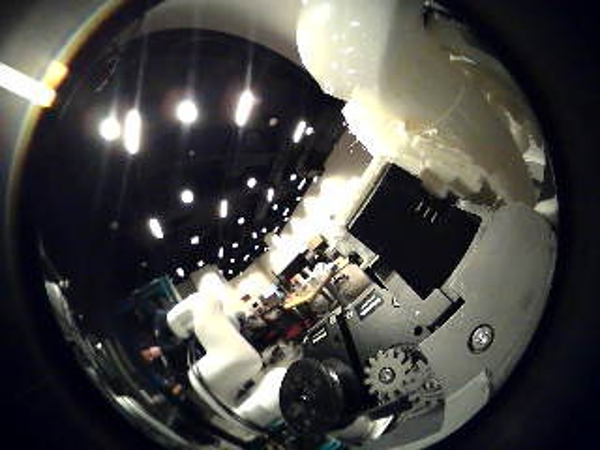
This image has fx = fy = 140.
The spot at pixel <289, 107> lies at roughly 3.19 m from the camera.
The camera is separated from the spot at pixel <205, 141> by 2.44 m.
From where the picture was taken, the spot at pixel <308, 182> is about 6.98 m away.
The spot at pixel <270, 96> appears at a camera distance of 2.64 m.
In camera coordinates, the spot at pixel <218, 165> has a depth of 3.16 m.
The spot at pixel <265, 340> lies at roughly 2.13 m from the camera.
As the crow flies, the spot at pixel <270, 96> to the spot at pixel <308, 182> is 4.61 m.
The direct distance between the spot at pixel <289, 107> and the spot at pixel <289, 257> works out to 6.75 m.
